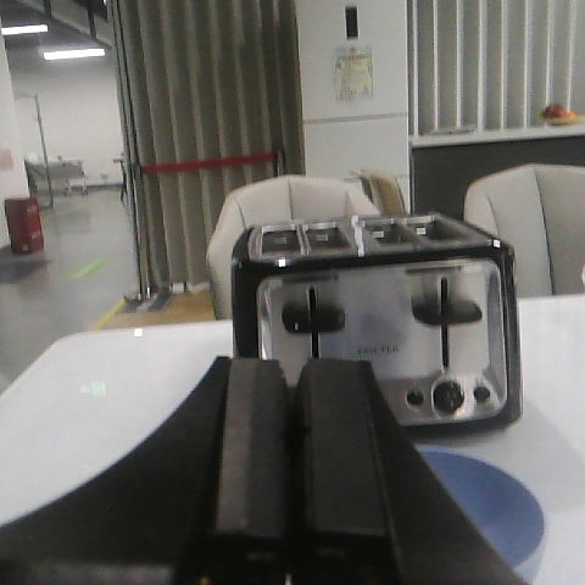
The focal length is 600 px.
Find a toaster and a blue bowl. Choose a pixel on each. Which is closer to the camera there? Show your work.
Toaster: pixel (410, 295), depth ≈ 51.8 cm
Blue bowl: pixel (500, 505), depth ≈ 39.2 cm
Comparison: 39.2 < 51.8
Answer: blue bowl
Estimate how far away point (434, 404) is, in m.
0.53
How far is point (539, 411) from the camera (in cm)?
59.0
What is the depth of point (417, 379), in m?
0.53
